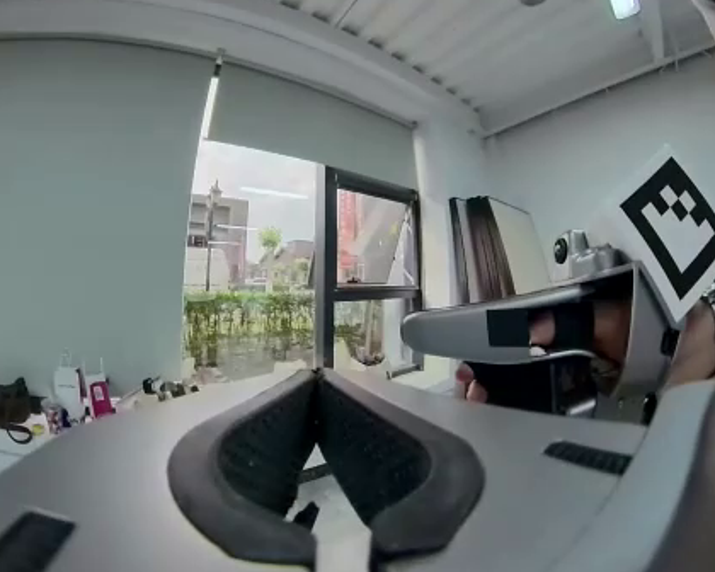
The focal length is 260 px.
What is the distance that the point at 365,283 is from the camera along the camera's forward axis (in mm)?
1937

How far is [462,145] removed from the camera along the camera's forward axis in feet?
7.551

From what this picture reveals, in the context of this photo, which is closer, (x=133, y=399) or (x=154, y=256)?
(x=133, y=399)

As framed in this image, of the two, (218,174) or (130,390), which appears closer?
(130,390)

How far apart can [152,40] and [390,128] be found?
1907 mm

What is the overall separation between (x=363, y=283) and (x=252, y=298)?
2.691 feet

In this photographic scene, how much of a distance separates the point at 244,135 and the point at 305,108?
1.701 ft

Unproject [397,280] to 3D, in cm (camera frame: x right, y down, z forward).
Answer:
(33.2, -4.6, 214.3)

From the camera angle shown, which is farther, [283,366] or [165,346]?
[283,366]

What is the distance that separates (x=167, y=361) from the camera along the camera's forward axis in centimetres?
110.3

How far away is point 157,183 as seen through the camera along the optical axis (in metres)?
1.013

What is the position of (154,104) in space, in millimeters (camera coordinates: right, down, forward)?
(-1110, -985, 925)

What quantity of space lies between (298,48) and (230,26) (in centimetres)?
47.8

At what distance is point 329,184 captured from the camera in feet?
5.499

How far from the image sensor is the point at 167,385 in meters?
1.047

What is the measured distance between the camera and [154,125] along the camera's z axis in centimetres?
94.8

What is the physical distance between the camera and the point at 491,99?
221.2cm
